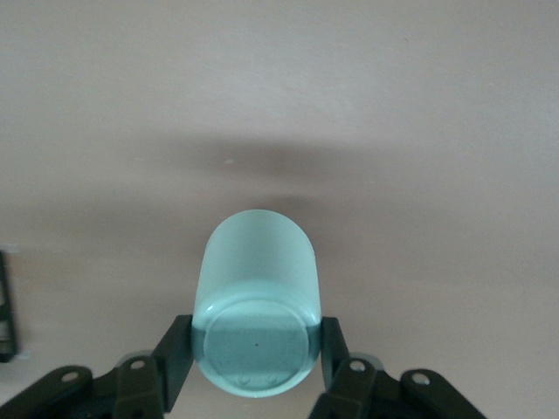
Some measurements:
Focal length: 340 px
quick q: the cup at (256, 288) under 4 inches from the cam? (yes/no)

No

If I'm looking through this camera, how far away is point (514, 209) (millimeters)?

344 millimeters

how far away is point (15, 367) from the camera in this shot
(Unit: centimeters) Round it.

39 centimeters

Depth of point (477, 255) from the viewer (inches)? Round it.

14 inches

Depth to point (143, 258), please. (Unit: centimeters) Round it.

36 centimeters

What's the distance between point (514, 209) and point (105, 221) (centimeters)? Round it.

42 centimeters

